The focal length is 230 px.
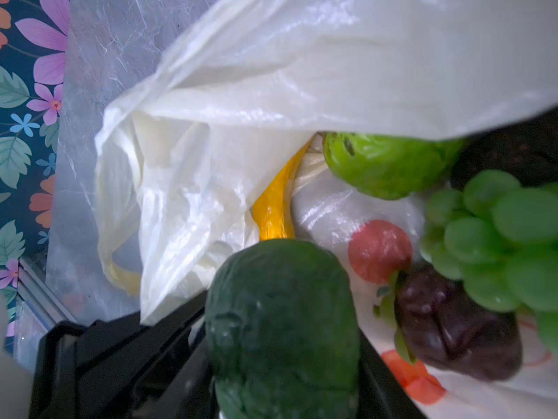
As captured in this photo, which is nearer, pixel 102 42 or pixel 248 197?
pixel 248 197

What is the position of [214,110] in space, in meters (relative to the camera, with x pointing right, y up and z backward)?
(-0.020, 0.028, -0.071)

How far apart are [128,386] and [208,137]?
0.380ft

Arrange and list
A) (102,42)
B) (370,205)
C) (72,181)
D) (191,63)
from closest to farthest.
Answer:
(191,63), (370,205), (102,42), (72,181)

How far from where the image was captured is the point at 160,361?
0.124 meters

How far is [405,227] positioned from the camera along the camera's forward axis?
0.161m

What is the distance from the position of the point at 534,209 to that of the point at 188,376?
11.8 cm

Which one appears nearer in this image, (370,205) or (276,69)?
(276,69)

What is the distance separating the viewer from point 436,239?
125mm

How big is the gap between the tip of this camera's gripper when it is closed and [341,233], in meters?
0.101

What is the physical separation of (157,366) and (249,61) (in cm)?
14.0

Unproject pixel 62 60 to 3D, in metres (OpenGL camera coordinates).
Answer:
(-0.332, 0.213, -0.354)

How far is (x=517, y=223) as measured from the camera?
79 mm

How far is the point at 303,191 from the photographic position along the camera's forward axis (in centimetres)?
18.8

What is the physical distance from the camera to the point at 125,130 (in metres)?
0.082

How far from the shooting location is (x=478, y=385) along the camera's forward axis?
0.156 meters

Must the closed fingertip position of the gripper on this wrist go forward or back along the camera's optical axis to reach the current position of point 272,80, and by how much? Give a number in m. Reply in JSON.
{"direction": "back", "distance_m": 0.029}

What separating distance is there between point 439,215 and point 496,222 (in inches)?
1.28

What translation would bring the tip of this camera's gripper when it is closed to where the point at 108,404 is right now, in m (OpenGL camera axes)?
(-0.078, -0.034, -0.012)

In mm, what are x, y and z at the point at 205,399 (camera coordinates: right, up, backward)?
(-25, -59, -80)

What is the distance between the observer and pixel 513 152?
98 millimetres

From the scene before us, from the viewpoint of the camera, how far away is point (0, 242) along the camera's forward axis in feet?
1.322

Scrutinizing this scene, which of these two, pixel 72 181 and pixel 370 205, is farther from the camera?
pixel 72 181

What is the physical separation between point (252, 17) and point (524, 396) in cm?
23.6

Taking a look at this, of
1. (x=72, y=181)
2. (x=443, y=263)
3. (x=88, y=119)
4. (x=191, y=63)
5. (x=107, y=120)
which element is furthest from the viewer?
(x=72, y=181)

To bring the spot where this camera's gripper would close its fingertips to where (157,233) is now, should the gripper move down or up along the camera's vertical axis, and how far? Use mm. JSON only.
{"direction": "up", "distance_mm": 39}

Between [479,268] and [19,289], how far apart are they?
0.679 meters
